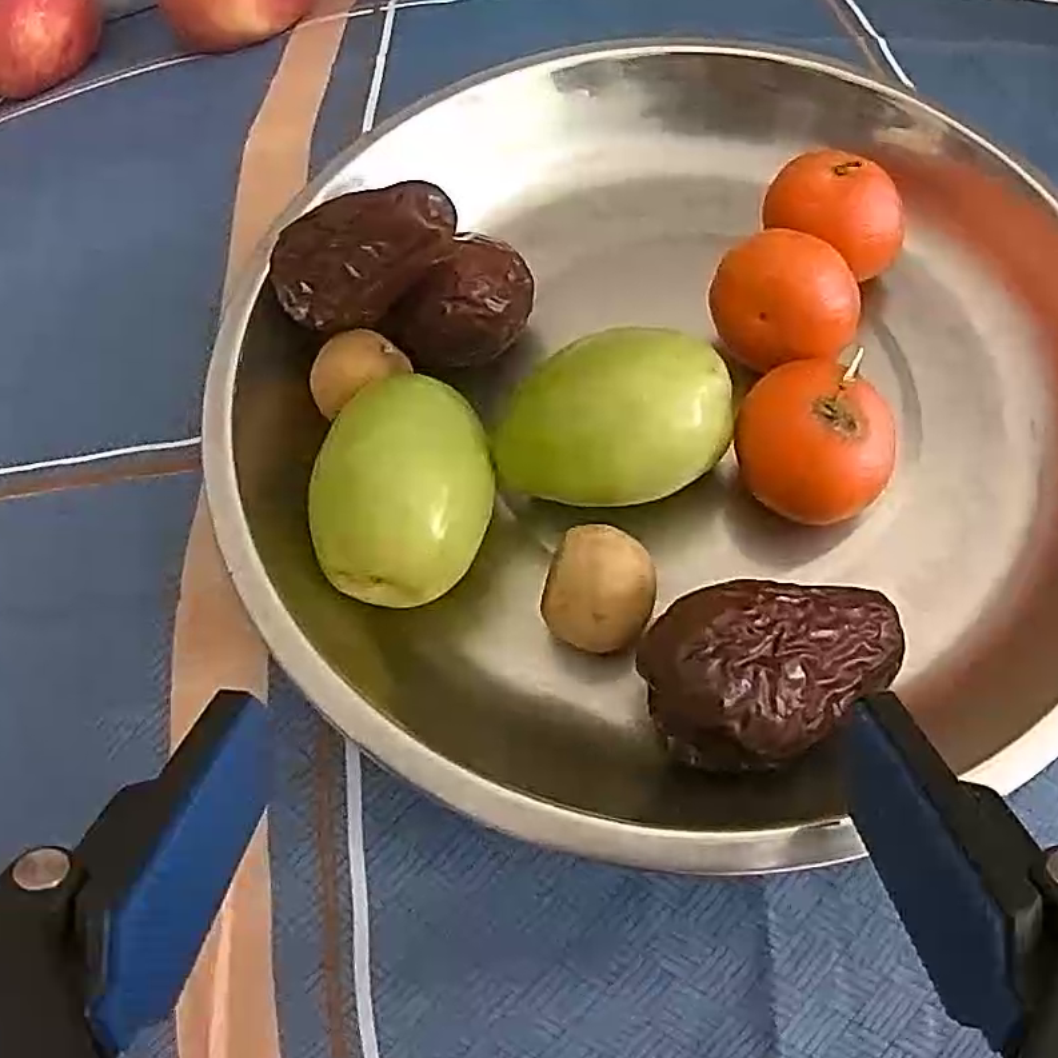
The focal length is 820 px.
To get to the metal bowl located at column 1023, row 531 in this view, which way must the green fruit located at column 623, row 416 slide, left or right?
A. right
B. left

A. right

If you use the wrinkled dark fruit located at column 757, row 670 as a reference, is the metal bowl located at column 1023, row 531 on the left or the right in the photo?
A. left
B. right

B. right

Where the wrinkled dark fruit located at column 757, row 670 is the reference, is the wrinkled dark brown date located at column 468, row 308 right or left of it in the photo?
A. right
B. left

B. left

